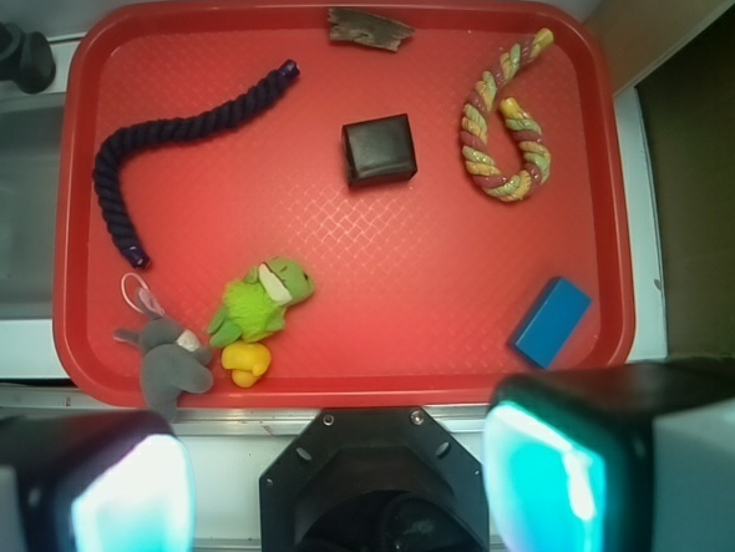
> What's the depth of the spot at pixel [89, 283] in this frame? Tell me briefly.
Estimated at 27.6 cm.
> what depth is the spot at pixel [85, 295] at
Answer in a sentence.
The spot at pixel [85, 295] sits about 27.4 cm away.
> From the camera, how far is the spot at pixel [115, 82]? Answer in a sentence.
The spot at pixel [115, 82] sits about 29.7 cm away.
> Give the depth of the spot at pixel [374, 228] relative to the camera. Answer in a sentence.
I'd estimate 30.0 cm.
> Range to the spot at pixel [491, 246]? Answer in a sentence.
It's roughly 30.6 cm from the lens.
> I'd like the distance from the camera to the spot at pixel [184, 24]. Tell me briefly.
Roughly 30.1 cm from the viewpoint.
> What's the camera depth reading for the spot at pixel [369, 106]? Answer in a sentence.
That's 31.2 cm.
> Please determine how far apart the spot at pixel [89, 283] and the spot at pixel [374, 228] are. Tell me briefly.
Somewhere around 20.9 cm.
